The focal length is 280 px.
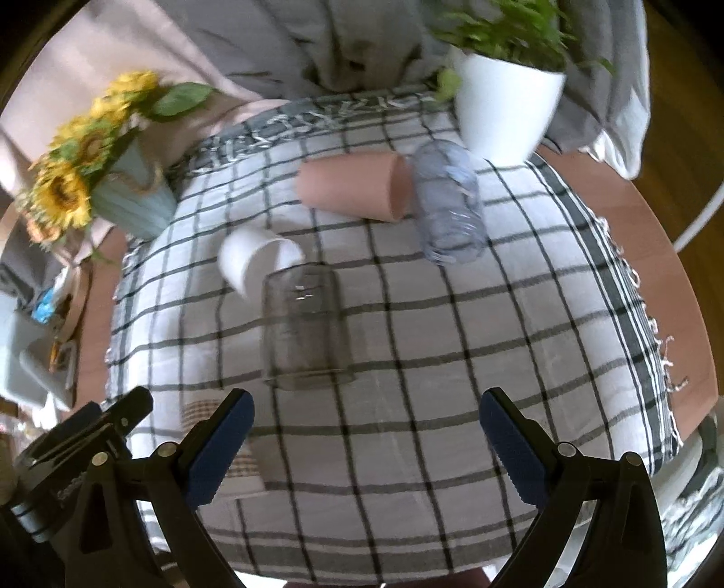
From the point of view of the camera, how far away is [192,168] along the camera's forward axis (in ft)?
1.270

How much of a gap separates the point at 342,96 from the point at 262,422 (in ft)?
1.537

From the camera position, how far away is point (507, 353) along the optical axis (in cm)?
21.9

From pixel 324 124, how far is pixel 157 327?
390mm

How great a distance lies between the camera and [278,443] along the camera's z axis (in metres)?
0.219

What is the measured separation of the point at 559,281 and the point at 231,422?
29.4 centimetres

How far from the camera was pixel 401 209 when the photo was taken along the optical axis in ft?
0.909

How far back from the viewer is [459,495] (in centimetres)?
18.0

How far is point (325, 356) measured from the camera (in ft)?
0.799

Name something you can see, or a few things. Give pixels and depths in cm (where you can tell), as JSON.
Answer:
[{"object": "smoky glass", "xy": [308, 326]}, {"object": "clear bluish glass", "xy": [448, 199]}, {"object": "white plant pot", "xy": [502, 104], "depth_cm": 21.6}, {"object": "cloth", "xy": [453, 362], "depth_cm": 22.4}, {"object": "white cup", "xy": [258, 260], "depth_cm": 21.7}, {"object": "pink cup", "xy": [353, 186], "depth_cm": 24.4}]

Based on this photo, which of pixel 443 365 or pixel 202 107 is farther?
pixel 202 107

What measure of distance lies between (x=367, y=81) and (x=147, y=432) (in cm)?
58.7

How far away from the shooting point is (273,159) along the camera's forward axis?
370mm

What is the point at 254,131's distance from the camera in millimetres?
369

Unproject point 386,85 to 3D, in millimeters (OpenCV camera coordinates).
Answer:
(33, -361, 337)

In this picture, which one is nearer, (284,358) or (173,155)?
(284,358)

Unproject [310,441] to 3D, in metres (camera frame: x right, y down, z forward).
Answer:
(-0.047, 0.111, 0.216)

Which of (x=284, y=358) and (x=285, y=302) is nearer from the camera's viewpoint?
(x=285, y=302)
